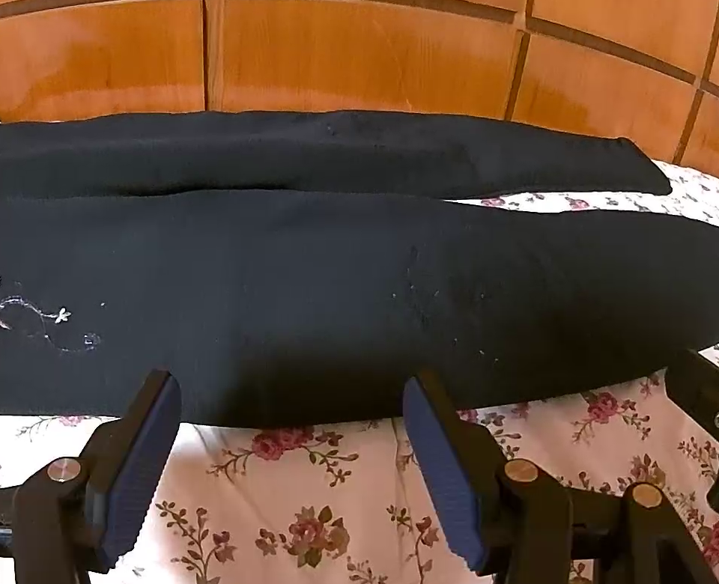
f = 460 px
closer one? point [275, 578] / point [102, 466]
=> point [102, 466]
closer one? point [594, 136] / point [332, 576]
=> point [332, 576]
closer one? point [675, 348] / point [610, 201]
=> point [675, 348]
What's the range from the camera to point [187, 142]? (Unit: cm) Number only.
=> 33.0
Estimate how far point [102, 466] lies from point [610, 201] in the physical scene. (Unit: cm) Number only.
=> 48.7
How far is point [594, 136] away from point [332, 576]? (Unit: cm) Number only.
=> 59.7
